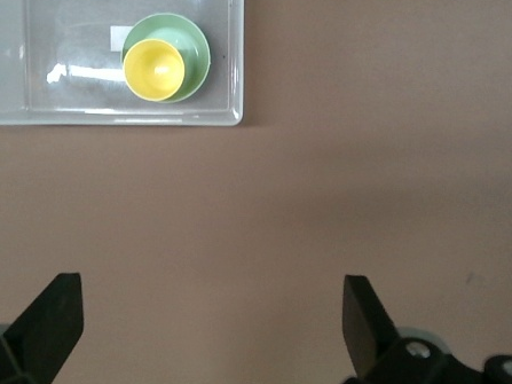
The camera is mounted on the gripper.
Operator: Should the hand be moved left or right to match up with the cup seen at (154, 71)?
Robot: Left, no doubt.
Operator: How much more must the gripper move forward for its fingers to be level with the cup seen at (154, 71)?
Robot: About 422 mm.
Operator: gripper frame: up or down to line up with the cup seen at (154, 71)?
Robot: Go up.
